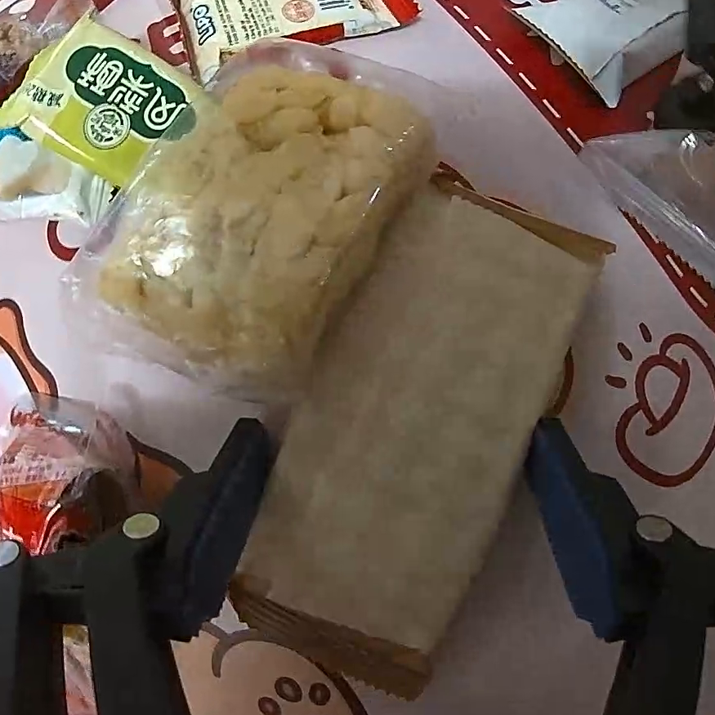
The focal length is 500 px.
**Question:** For the small red candy to end up at the flat tan wafer pack, does it shift right or left?
**Answer:** Right

**Question:** if the fingers only open to 80mm, is the flat tan wafer pack narrow enough for them? Reply YES or NO.
**Answer:** YES

